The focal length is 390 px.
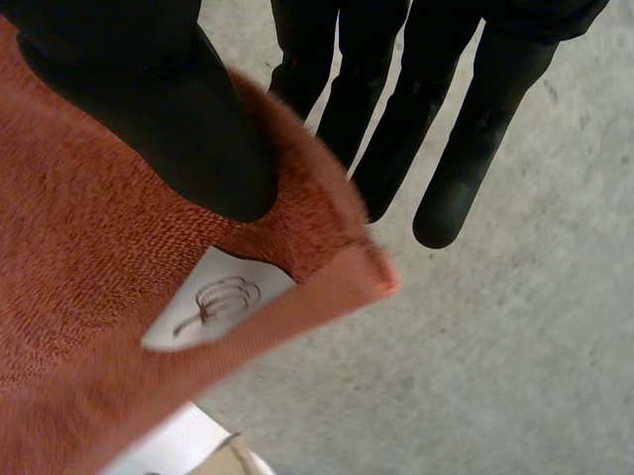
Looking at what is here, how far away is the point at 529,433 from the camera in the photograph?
697mm

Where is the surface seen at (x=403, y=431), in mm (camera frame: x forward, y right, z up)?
(690, 160, -352)

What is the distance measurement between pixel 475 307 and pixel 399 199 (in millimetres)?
227

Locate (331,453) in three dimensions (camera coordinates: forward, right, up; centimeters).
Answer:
(68.9, 3.2, -39.1)

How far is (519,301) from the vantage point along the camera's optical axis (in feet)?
2.164

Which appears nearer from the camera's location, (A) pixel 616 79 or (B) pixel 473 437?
(A) pixel 616 79

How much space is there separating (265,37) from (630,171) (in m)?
0.608

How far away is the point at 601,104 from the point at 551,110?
0.245ft

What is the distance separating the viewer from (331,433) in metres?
0.686

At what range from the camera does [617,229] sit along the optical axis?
2.082ft

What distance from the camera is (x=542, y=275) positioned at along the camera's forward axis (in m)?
0.652

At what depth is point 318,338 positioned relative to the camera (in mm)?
672

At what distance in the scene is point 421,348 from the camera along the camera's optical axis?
0.672 meters

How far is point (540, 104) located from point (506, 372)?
45.2 centimetres

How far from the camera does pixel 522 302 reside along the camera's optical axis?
0.660m
